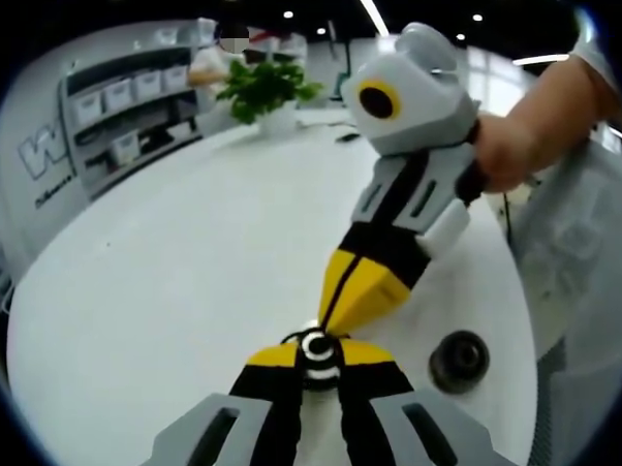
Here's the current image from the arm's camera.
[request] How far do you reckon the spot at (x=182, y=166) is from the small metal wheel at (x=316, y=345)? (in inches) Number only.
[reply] 27.0
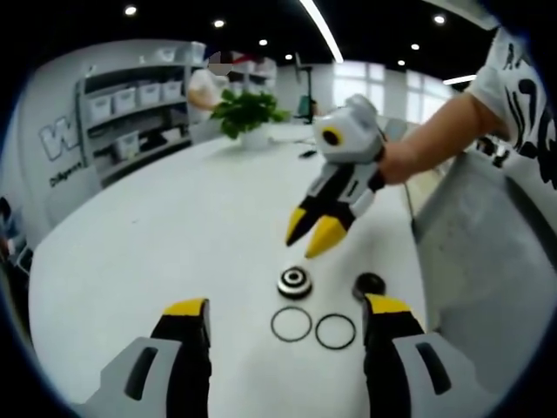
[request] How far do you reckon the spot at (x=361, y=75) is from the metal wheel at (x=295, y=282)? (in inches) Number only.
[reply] 190.8
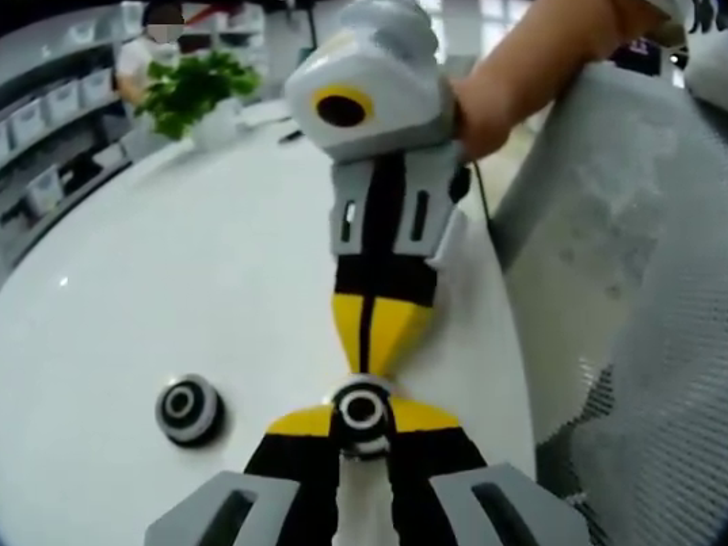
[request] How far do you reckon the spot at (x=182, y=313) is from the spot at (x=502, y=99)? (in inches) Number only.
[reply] 11.8
